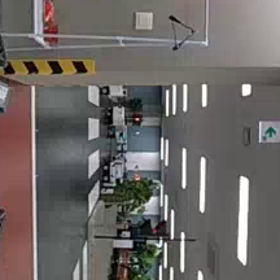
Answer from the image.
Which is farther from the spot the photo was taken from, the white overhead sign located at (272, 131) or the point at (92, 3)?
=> white overhead sign located at (272, 131)
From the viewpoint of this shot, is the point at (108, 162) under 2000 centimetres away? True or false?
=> True.
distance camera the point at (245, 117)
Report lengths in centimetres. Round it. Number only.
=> 417
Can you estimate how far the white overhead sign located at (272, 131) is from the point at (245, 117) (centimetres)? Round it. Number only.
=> 117
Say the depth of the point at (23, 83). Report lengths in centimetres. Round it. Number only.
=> 276
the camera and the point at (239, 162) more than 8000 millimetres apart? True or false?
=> False.
